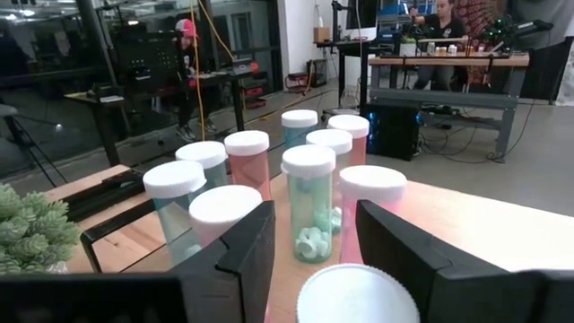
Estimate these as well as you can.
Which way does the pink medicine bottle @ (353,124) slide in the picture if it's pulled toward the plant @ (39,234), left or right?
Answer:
left
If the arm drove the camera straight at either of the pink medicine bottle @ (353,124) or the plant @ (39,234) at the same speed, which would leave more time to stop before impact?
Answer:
the plant
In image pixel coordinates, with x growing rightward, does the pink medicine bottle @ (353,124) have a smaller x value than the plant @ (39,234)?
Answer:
no
